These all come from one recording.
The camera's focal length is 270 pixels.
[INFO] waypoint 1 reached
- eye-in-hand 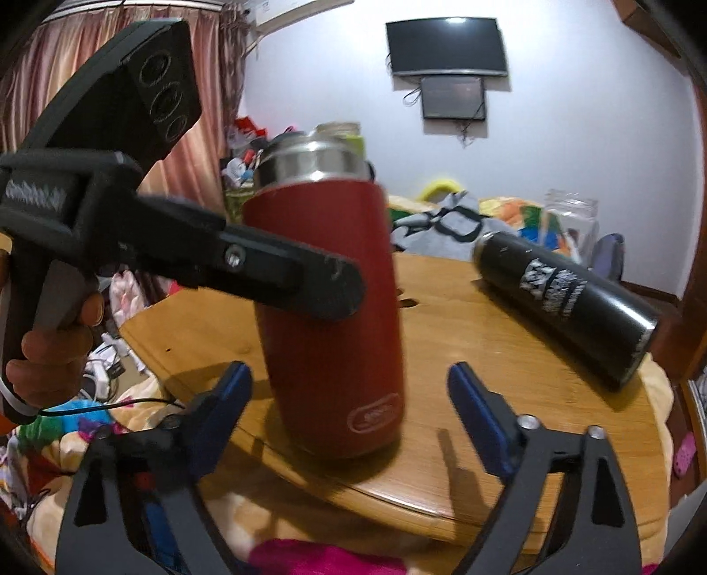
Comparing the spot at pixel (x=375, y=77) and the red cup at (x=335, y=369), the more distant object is the spot at pixel (x=375, y=77).
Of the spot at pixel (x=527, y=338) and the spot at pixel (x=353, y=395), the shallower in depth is the spot at pixel (x=353, y=395).
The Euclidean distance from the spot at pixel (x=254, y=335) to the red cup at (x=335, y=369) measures fifteen centimetres.
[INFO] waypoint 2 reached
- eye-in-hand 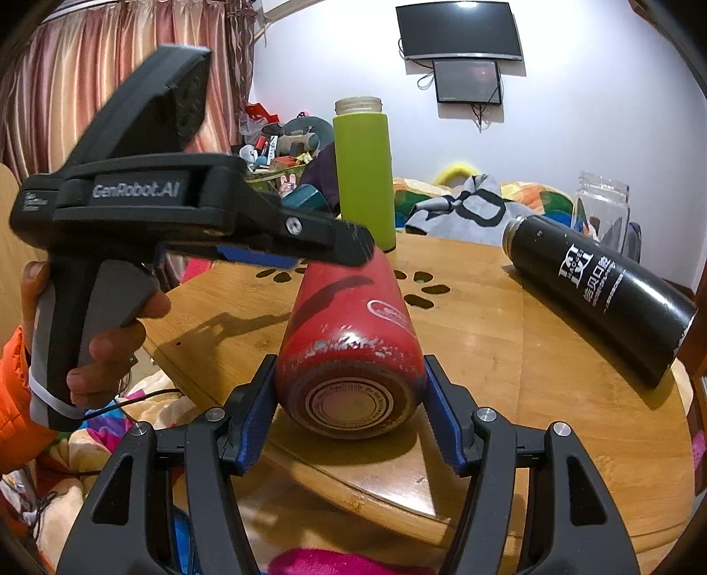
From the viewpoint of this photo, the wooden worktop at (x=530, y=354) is fifteen centimetres away.
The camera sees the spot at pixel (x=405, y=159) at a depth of one hundred sixty-seven centimetres.
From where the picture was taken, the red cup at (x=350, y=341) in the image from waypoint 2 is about nine centimetres away.
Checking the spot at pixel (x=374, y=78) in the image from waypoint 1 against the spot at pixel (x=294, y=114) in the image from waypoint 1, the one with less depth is the spot at pixel (x=374, y=78) in the image from waypoint 1.
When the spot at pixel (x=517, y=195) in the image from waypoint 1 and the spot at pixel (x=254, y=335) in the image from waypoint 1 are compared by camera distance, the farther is the spot at pixel (x=517, y=195) in the image from waypoint 1.
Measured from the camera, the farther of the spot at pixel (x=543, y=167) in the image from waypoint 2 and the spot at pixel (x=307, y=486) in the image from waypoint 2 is the spot at pixel (x=543, y=167) in the image from waypoint 2.
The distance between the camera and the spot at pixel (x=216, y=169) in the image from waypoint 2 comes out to six centimetres.
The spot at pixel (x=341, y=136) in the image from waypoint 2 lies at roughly twenty-six centimetres from the camera.
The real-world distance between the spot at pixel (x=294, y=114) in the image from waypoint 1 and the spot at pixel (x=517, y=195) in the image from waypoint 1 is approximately one hundred seventy-four centimetres.
